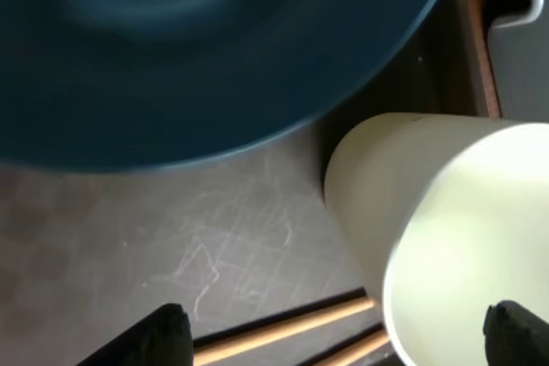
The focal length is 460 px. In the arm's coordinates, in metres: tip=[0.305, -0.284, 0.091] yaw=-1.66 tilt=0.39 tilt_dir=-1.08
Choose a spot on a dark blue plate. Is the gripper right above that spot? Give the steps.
Dark blue plate: at (111, 39)
Spot straight below the gripper: (254, 191)
Gap right in the image ≈ -0.045 m
Gap up in the image ≈ 0.057 m
Image right, in the arm's axes = (cos(yaw), sin(yaw)) = (cos(-1.66), sin(-1.66)) = (-0.089, -0.996)
Image up, in the arm's axes = (-sin(yaw), cos(yaw)) = (0.996, -0.089)
Move = gap right * image right + gap up * image up = -0.045 * (-0.089, -0.996) + 0.057 * (0.996, -0.089) = (0.061, 0.040) m
New position = tip + move = (0.305, -0.284) + (0.061, 0.040) = (0.366, -0.244) m
Length of the move = sqrt(0.061^2 + 0.040^2) = 0.073 m
Lined up (within 0.02 m)? 0.073 >= 0.02, so no
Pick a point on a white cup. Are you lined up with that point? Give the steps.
White cup: at (471, 241)
Spot straight below the gripper: (254, 191)
Gap right in the image ≈ 0.071 m
Gap up in the image ≈ -0.013 m
Image right, in the arm's axes = (cos(yaw), sin(yaw)) = (cos(-1.66), sin(-1.66)) = (-0.089, -0.996)
Image up, in the arm's axes = (-sin(yaw), cos(yaw)) = (0.996, -0.089)
Move = gap right * image right + gap up * image up = 0.071 * (-0.089, -0.996) + (-0.013) * (0.996, -0.089) = (-0.019, -0.070) m
New position = tip + move = (0.305, -0.284) + (-0.019, -0.070) = (0.286, -0.354) m
Length of the move = sqrt((-0.019)^2 + (-0.070)^2) = 0.073 m
Lined up (within 0.02 m)? 0.073 >= 0.02, so no
